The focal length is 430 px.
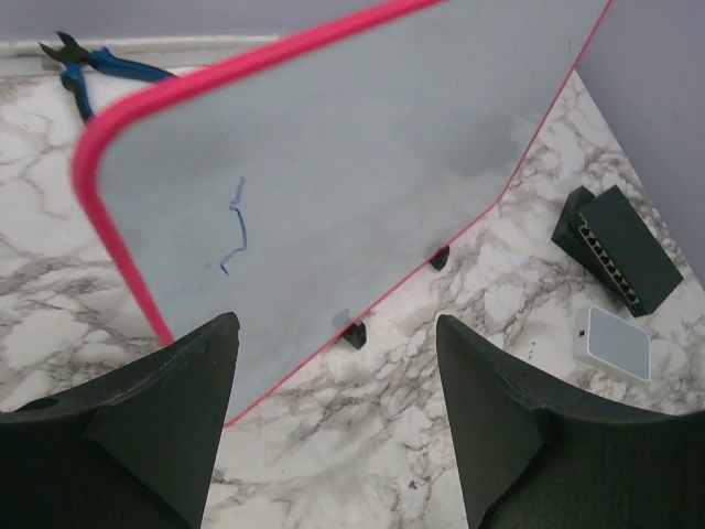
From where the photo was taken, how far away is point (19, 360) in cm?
33.1

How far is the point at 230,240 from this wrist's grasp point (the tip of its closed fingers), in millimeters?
74

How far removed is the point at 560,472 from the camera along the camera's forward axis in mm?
63

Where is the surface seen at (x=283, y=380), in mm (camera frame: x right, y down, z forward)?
(-65, 99, 386)

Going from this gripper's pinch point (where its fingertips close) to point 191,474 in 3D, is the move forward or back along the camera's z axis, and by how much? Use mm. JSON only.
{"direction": "back", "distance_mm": 44}

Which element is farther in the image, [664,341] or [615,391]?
[664,341]

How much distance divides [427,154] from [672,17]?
63.4 cm

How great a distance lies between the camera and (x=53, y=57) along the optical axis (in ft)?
1.362

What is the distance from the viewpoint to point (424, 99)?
9.11 inches

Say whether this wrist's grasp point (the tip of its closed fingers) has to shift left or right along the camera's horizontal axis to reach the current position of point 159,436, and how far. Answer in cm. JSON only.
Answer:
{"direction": "left", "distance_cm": 3.3}

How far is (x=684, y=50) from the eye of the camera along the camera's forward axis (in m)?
0.641

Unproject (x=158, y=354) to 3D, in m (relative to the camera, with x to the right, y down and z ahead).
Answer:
(-0.048, 0.020, 0.104)

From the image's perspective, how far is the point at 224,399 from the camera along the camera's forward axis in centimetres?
13.1

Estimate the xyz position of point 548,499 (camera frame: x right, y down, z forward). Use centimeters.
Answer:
(3.1, 3.7, 6.8)

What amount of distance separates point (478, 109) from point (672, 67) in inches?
22.77

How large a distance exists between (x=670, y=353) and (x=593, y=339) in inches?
6.69

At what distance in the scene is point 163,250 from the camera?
166mm

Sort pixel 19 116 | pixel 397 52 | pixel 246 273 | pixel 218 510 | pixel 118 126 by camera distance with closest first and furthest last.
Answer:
pixel 118 126 → pixel 397 52 → pixel 246 273 → pixel 218 510 → pixel 19 116

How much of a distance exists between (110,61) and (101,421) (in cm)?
47.2

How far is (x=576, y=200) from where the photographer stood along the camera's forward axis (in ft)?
1.980

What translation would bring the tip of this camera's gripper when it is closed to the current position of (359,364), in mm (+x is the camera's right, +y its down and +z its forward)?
(10, 75, 282)

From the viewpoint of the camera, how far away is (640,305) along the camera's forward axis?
54.4cm

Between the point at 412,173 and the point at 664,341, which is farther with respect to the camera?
the point at 664,341

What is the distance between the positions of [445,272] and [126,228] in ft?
1.329

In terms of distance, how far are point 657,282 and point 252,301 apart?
55.1cm

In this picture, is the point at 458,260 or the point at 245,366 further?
the point at 458,260

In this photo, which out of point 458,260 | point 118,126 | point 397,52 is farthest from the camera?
point 458,260
